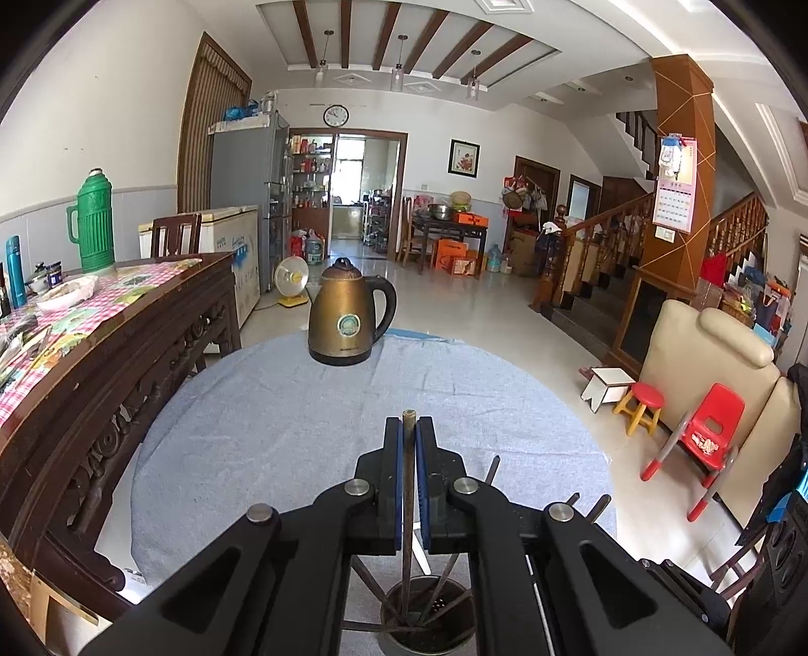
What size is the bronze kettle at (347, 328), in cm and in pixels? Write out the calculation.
Actual size ≈ 20.6 cm
Edge pixels: (336, 365), (363, 276)
Apparent size = √((363 − 336)² + (365 − 276)²) = 93 px
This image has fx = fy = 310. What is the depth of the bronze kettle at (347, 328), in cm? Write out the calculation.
Depth = focal length × actual size / apparent size = 310 × 20.6 / 93 = 68.7 cm
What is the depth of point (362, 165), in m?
4.133
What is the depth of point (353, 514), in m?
0.074
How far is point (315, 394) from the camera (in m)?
0.592
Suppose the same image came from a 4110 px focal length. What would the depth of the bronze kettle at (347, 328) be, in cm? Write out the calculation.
Depth = focal length × actual size / apparent size = 4110 × 20.6 / 93 = 910.4 cm
